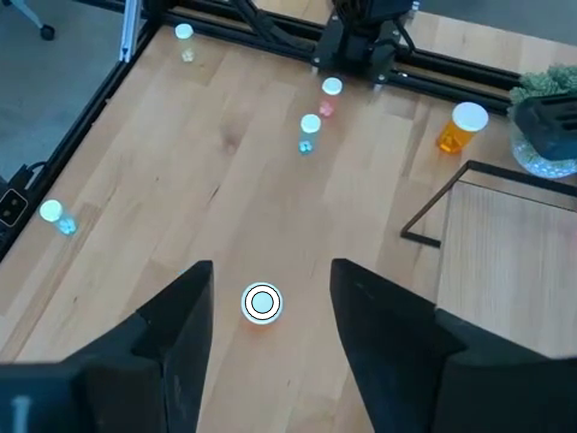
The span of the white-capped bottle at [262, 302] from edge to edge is 4.6 cm.
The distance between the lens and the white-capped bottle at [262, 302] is 43.0 cm.
